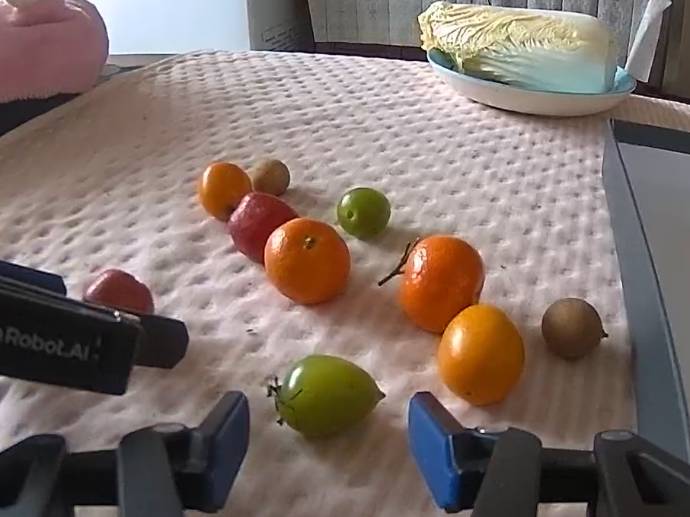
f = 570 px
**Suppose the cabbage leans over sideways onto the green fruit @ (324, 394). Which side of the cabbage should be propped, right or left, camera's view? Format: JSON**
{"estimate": "left"}

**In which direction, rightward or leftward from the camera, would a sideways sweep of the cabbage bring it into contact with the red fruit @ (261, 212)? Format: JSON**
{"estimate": "leftward"}

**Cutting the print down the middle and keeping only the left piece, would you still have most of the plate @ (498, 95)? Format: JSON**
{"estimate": "no"}

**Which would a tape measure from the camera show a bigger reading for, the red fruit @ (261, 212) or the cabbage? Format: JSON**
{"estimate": "the cabbage"}

